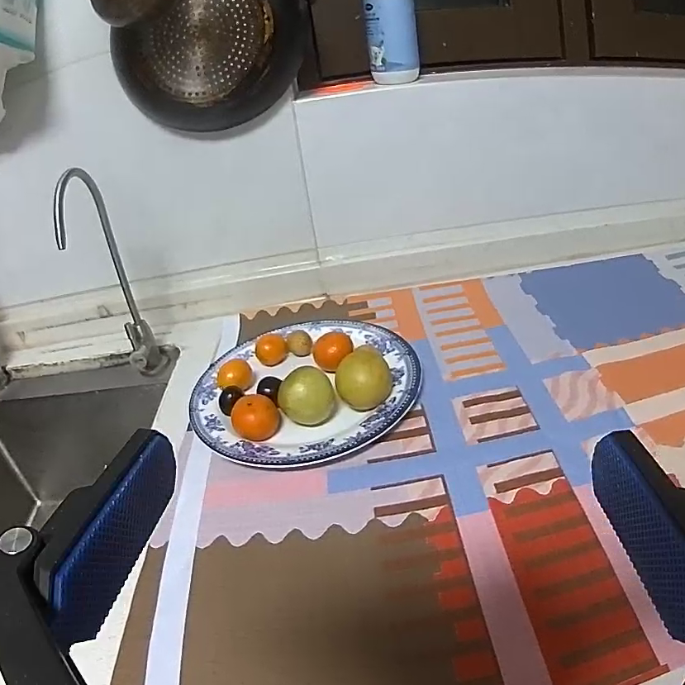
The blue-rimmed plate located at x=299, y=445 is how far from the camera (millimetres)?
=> 389 mm
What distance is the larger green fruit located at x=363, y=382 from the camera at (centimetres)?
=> 41.1 cm
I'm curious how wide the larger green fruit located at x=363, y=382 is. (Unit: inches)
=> 1.9 in
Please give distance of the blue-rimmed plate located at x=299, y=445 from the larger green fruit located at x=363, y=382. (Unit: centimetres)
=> 7.4 cm
